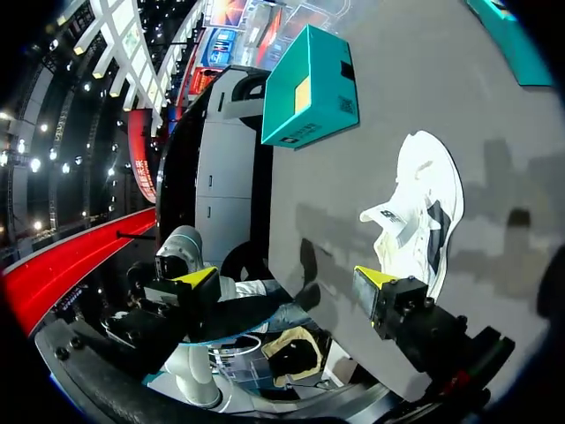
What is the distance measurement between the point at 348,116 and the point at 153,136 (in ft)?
23.202

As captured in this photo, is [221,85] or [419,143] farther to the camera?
[221,85]

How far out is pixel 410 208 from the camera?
0.597 ft

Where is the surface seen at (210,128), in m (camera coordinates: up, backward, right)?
(1.037, -2.313, -1.056)

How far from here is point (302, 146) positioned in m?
0.676

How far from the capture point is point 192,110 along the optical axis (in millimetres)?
2202

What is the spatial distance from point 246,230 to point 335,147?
230.7 cm

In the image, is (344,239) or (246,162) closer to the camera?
(344,239)

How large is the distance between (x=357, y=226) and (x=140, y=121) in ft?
24.244

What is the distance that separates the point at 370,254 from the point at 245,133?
2.552 meters

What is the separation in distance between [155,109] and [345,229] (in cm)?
760.7

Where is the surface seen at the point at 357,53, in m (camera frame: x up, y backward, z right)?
(0.411, -0.364, 0.196)

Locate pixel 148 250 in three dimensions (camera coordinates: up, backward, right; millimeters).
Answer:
(-1662, -5131, -4840)

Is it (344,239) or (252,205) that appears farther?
(252,205)

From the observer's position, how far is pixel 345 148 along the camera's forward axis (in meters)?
0.456

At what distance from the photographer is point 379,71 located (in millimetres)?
316

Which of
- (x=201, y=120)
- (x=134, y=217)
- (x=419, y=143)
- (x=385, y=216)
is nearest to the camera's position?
(x=385, y=216)

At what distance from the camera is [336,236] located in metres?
0.485

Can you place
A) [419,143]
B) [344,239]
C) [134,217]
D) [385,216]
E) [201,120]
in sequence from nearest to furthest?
[385,216], [419,143], [344,239], [201,120], [134,217]

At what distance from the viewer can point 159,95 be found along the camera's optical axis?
16.543 ft

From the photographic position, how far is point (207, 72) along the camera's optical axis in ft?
17.238

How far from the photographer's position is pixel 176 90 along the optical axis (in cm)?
528.3

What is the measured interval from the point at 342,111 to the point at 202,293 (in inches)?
16.79
